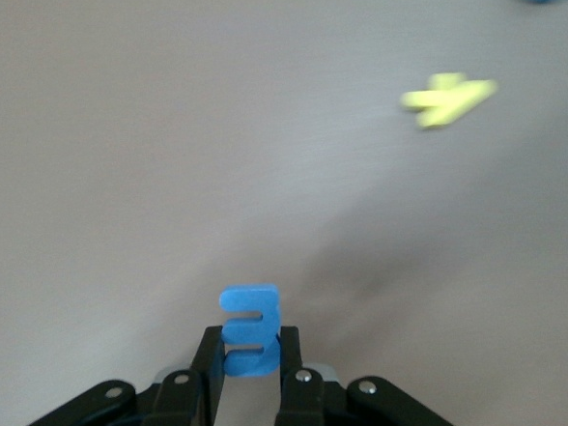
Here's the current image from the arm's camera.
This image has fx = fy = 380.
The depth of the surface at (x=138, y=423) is 10 cm.
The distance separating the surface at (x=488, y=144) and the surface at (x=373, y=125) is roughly 6 cm.
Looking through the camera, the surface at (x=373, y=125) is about 20 cm away.
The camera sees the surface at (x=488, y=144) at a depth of 19 cm.
